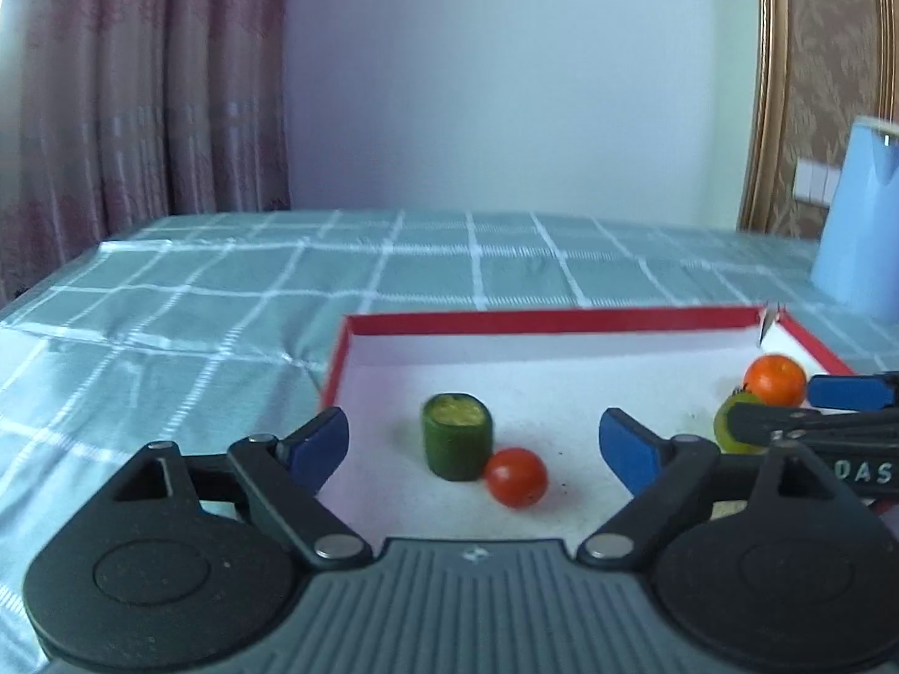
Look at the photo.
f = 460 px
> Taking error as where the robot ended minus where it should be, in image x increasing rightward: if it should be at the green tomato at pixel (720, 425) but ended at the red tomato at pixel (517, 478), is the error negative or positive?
Negative.
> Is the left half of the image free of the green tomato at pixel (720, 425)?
Yes.
